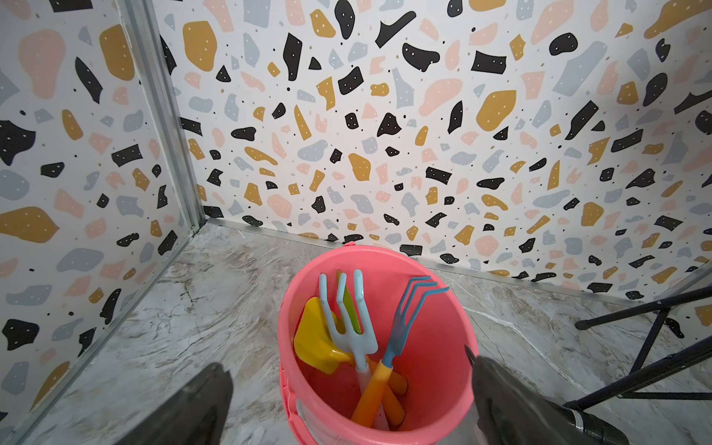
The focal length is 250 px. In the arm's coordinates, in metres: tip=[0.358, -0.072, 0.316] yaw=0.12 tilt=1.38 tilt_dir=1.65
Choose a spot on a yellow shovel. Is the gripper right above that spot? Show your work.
Yellow shovel: at (313, 347)
Where the gripper would land: below the image
Offset right in the image ≈ -0.007 m
Offset up in the image ≈ 0.116 m
Image right, in the arm's axes = (cos(yaw), sin(yaw)) = (cos(0.12), sin(0.12)) = (0.993, 0.120)
Image up, in the arm's axes = (-sin(yaw), cos(yaw)) = (-0.120, 0.993)
Move = offset right × image right + offset up × image up = -0.007 × (0.993, 0.120) + 0.116 × (-0.120, 0.993) = (-0.021, 0.114) m
Target = tip + move = (0.358, -0.072) + (-0.021, 0.114) = (0.337, 0.042) m
Distance to move = √((-0.021)² + 0.114²) = 0.116 m
Lined up (within 0.02 m)? 0.116 ≥ 0.02, so no
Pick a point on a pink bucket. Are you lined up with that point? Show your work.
Pink bucket: at (443, 385)
Where the gripper would land: below the image
Offset right in the image ≈ 0.138 m
Offset up in the image ≈ 0.075 m
Image right, in the arm's axes = (cos(yaw), sin(yaw)) = (cos(0.12), sin(0.12)) = (0.993, 0.120)
Image up, in the arm's axes = (-sin(yaw), cos(yaw)) = (-0.120, 0.993)
Move = offset right × image right + offset up × image up = 0.138 × (0.993, 0.120) + 0.075 × (-0.120, 0.993) = (0.128, 0.091) m
Target = tip + move = (0.358, -0.072) + (0.128, 0.091) = (0.486, 0.019) m
Distance to move = √(0.128² + 0.091²) = 0.157 m
Lined up (within 0.02 m)? 0.157 ≥ 0.02, so no
